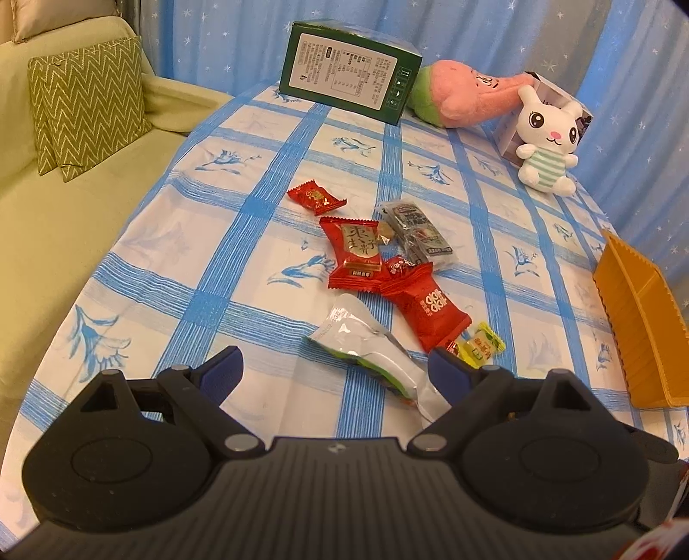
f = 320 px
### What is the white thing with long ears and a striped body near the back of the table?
It's a stuffed bunny toy.

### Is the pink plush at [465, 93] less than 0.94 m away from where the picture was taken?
yes

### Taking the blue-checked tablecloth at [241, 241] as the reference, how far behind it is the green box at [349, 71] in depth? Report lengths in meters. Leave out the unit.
0.174

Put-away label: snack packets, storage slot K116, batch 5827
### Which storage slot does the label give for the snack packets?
The label gives storage slot K116.

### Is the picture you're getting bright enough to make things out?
Yes, the scene is well lit and objects are easy to make out.

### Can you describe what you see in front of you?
I see my black gripper over a table with a blue and white cloth, with several snack packets in the middle, a box and plush toys at the back, an orange container on the right and a pale green sofa on the left.

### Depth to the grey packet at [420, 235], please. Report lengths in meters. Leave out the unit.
0.283

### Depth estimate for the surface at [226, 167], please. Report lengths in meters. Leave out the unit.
0.308

